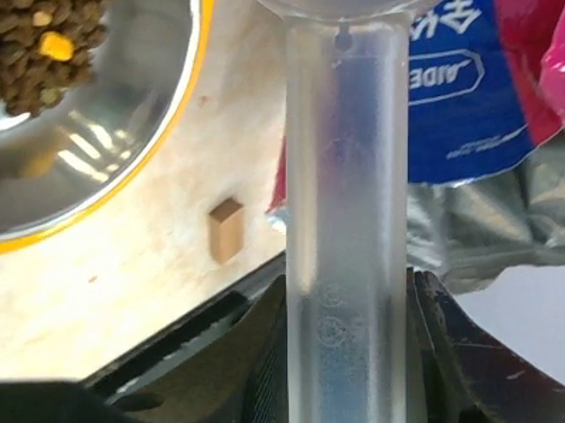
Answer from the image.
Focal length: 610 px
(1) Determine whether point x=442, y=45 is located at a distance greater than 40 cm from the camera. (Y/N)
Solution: N
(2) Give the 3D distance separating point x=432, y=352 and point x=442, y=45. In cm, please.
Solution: Around 22 cm.
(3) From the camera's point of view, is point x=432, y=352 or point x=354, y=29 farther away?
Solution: Looks like point x=354, y=29.
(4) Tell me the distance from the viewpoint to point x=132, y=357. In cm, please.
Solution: Looks like 49 cm.
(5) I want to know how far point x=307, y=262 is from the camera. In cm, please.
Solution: Depth: 12 cm.
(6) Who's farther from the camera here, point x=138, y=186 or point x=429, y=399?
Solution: Point x=138, y=186 sits farther back.
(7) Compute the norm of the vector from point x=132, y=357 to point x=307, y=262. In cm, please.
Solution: Roughly 40 cm in a straight line.
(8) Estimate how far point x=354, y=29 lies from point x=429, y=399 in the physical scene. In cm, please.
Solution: Looks like 7 cm.
